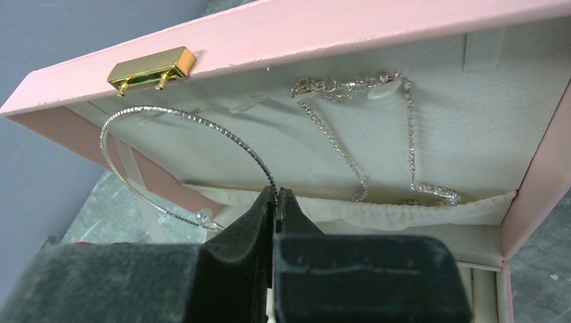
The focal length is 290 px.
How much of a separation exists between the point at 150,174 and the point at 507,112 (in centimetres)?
21.1

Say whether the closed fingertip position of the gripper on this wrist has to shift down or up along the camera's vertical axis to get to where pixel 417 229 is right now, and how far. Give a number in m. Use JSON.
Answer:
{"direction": "down", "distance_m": 0.027}

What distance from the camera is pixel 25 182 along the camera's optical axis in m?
0.444

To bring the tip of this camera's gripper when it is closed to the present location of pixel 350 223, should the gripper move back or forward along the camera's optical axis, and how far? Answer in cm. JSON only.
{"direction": "forward", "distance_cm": 3.7}

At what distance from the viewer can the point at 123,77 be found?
90mm

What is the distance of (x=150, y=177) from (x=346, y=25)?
0.630 ft

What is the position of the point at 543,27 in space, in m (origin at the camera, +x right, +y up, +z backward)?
(0.058, 0.031, -0.067)

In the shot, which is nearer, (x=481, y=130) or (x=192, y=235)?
(x=481, y=130)

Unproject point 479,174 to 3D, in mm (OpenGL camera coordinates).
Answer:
(85, -7, -130)

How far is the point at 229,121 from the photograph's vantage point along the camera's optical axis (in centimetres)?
13.9

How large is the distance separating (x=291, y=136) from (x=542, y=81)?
3.61 inches

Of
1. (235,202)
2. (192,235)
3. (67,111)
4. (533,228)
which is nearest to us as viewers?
(533,228)

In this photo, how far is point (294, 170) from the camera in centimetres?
17.2

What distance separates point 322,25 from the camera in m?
0.068

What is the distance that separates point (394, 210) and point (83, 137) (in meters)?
0.185

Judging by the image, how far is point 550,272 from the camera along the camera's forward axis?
21.9cm

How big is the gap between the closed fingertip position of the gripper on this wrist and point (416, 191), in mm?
74

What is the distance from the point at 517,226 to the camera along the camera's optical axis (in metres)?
0.140

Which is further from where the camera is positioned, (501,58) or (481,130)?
(481,130)

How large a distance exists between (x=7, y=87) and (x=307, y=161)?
0.458 meters

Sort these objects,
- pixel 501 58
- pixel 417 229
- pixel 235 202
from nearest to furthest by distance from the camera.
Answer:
pixel 501 58 < pixel 417 229 < pixel 235 202

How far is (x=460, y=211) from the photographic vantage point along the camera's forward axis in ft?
0.481

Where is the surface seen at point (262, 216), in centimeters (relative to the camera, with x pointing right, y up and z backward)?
(-1.0, -2.0, -10.3)

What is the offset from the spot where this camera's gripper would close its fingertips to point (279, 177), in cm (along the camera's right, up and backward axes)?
(-0.2, 0.7, -3.9)

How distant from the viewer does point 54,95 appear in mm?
119

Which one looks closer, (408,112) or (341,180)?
(408,112)
